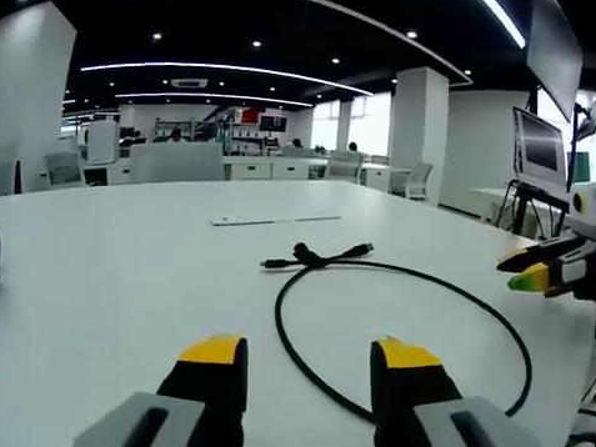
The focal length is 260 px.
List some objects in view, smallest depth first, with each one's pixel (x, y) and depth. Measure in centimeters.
- office chair: [170, 161]; 104.9 cm
- office chair: [341, 165]; 281.2 cm
- office chair: [414, 189]; 348.8 cm
- office chair: [289, 151]; 431.9 cm

